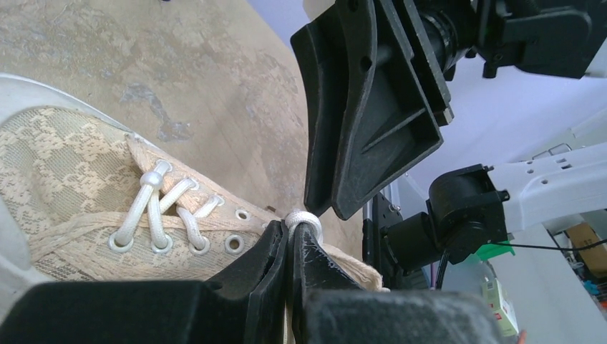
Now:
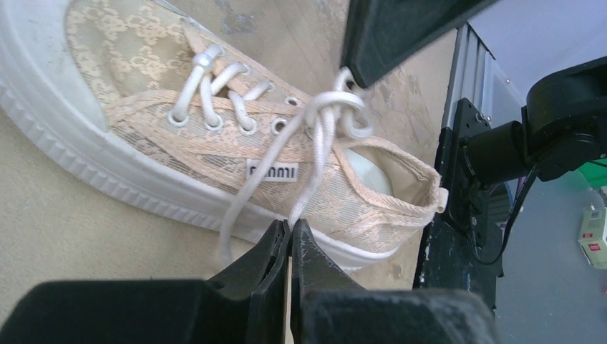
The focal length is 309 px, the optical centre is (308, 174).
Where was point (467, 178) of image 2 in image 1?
[392, 267]
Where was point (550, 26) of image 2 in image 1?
hidden
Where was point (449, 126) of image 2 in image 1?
[369, 218]
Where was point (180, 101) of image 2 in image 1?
[126, 224]
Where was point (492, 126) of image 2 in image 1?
[403, 215]
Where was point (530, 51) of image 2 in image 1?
hidden
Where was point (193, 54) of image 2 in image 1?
[139, 171]
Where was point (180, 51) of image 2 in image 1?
[121, 166]
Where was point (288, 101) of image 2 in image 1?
[238, 214]
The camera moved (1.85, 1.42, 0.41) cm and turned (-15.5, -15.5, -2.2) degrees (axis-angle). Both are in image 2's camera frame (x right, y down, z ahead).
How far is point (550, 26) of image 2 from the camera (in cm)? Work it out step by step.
Match in image 1: hidden, so can't triangulate
Estimated depth ≈ 48.7 cm
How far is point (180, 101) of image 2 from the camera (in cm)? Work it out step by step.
Match in image 1: (126, 224)
Lens distortion: small
With the camera's turn undone = (126, 224) rotated by (15.5, 15.5, 2.2) degrees = (226, 134)
Shift in x = 226 − 180 = 46 px
Pixels from centre = 226 − 308 = -82 px
Depth = (focal length × move right − pixels from centre × move ahead) / shift = (309 × 1.85 − (-82) × 0.41) / 46 = (571.65 − (-33.62)) / 46 = 605.27 / 46 = 13.2 cm
